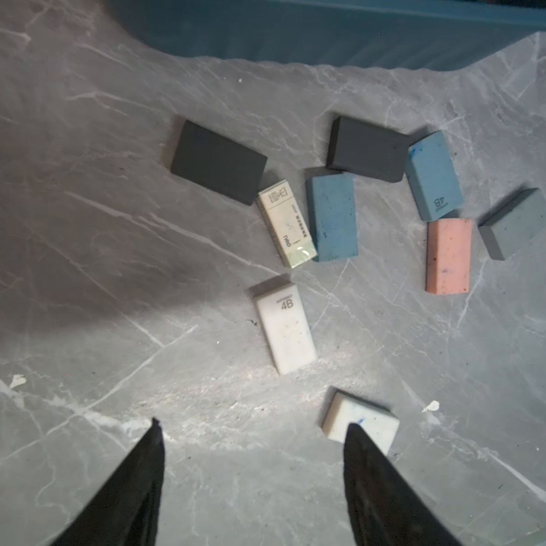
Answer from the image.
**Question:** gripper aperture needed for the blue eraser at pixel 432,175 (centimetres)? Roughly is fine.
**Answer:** 3 centimetres

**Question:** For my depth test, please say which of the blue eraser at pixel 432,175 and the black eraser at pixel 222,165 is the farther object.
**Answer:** the blue eraser

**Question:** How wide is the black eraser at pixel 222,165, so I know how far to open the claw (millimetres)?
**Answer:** 25 millimetres

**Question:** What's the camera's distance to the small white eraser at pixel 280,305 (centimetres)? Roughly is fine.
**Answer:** 17 centimetres

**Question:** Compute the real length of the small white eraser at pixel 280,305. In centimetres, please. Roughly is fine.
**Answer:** 4 centimetres

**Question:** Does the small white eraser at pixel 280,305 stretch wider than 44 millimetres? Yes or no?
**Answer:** no

